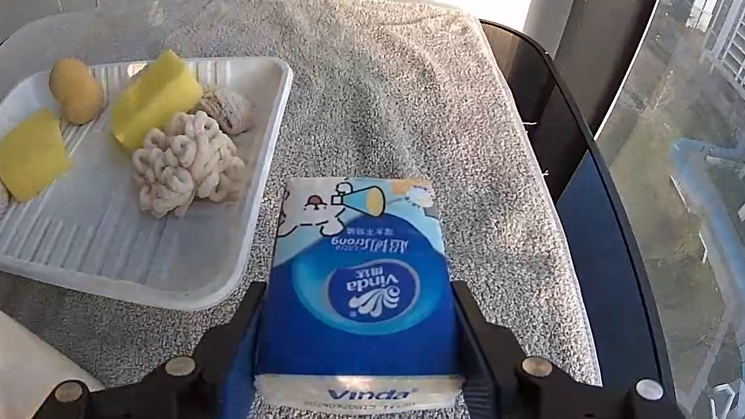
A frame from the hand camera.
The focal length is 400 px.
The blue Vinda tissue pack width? Approximately 4.8 cm.
